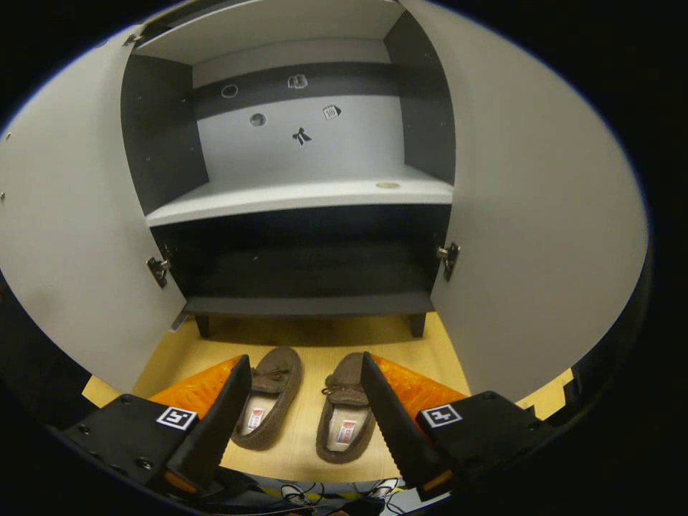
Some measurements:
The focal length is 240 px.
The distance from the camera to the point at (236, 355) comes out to 36cm.
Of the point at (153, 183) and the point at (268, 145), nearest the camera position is the point at (153, 183).
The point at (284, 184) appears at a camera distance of 34cm.
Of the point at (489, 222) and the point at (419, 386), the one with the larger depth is the point at (489, 222).
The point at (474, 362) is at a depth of 22cm.
